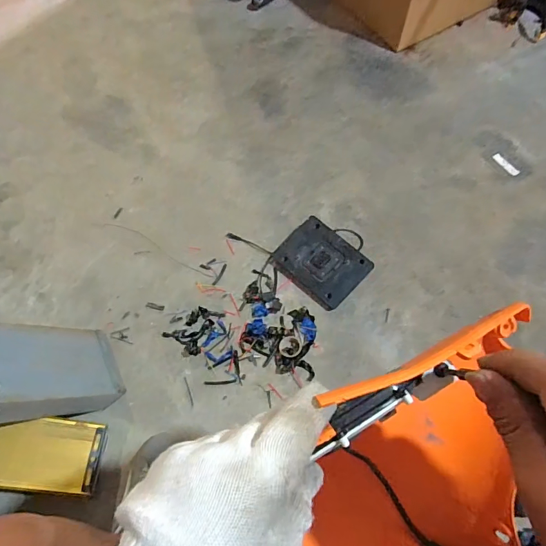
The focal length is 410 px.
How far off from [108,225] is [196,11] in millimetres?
715

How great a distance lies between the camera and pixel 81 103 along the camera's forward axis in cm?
108.2

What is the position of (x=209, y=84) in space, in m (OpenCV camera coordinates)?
(-0.166, -0.484, 1.110)

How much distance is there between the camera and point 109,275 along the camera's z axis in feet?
2.858

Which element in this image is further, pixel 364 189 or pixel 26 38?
pixel 26 38

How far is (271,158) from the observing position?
1018 millimetres

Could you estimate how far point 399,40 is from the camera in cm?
115.7

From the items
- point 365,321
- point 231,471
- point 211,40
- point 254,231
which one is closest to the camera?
point 231,471

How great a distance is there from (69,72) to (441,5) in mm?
967

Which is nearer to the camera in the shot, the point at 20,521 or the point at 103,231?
the point at 20,521

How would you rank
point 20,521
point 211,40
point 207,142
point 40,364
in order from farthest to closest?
point 211,40 → point 207,142 → point 40,364 → point 20,521

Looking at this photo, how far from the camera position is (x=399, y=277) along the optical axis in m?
0.889

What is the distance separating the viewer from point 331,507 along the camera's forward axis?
0.305 meters

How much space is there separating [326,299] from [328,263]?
0.246 ft

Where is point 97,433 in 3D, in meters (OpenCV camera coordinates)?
(-0.302, 0.275, 0.669)

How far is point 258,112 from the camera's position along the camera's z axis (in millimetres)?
1076

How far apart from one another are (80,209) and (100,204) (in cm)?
4.5

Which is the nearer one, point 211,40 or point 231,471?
point 231,471

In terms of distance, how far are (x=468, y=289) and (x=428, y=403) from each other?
62.6 centimetres

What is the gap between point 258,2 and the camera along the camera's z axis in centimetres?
125.3

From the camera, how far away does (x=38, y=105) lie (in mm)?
1057

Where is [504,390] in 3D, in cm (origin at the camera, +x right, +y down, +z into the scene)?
(11.1, 5.7, 19.8)

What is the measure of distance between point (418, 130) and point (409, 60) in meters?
0.237
